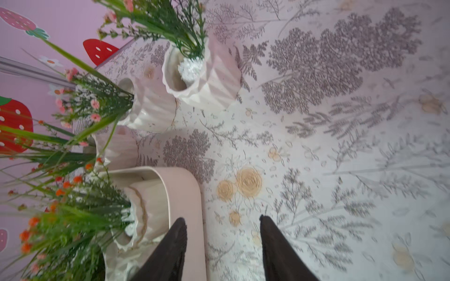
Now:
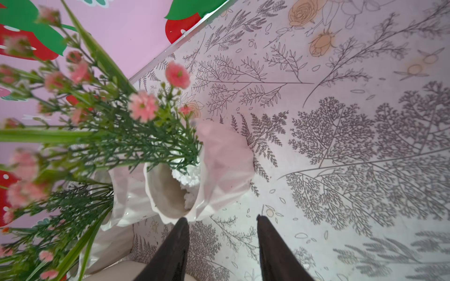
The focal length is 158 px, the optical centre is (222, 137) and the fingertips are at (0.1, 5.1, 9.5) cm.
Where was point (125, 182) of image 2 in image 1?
[143, 89]
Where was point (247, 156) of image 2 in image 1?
[237, 74]
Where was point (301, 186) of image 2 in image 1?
[270, 91]
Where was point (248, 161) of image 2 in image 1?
[237, 79]
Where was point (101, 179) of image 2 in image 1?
[124, 88]
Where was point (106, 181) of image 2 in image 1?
[127, 90]
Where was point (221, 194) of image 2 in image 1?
[216, 79]
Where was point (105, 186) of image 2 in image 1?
[126, 94]
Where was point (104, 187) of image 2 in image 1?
[125, 94]
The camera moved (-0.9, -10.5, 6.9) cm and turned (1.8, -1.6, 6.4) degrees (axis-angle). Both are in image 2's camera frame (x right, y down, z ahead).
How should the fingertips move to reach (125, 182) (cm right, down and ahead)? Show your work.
Match in image 1: (143, 89)
Lens distortion: small, but non-square pixels can throw off triangulation
Depth by eye ~ 19.9 cm
Right of the camera ~ -12.2 cm
Down from the camera ~ 5.2 cm
From the fingertips = (right, down, depth) - fingertips = (-12.2, 5.2, 19.9) - (0.1, 5.1, 9.5) = (-12.3, 0.1, 10.4) cm
Is that point where the fingertips would close? no
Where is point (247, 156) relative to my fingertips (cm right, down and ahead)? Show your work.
Match in image 1: (237, 74)
Lens distortion: small, but non-square pixels can throw off triangulation
Depth by eye ~ 16.7 cm
Right of the camera ~ 2.7 cm
Down from the camera ~ 1.8 cm
From the fingertips = (right, down, depth) - fingertips = (2.7, 1.8, 16.7) - (0.1, 5.1, 9.5) = (2.6, -3.3, 7.2) cm
Is that point where the fingertips would close? no
